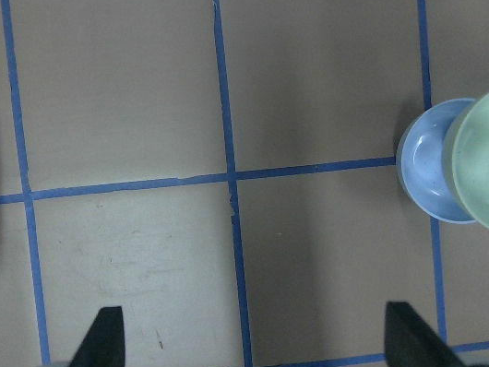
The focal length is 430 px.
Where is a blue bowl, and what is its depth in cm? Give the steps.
Position in the image: (420, 168)
Edge pixels: (435, 105), (435, 218)
Apparent size = 218 - 105 = 113 px
Physical size ≈ 12.4 cm
Distance from the camera = focal length · physical size / apparent size = 430 · 12.4 / 113 = 47.2 cm
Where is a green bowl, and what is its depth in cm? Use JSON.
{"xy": [477, 145], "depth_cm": 47.6}
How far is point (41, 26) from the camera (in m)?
0.496
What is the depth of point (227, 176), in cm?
50.7
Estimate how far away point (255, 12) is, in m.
0.503
